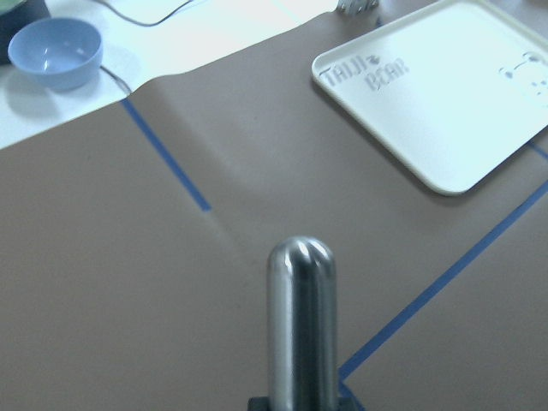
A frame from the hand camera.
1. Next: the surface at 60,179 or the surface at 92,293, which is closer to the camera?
The surface at 92,293
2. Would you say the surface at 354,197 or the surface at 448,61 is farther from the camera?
The surface at 448,61
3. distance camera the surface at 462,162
Around 491mm
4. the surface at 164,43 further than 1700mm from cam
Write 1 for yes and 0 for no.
0
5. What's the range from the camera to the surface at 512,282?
Around 413mm
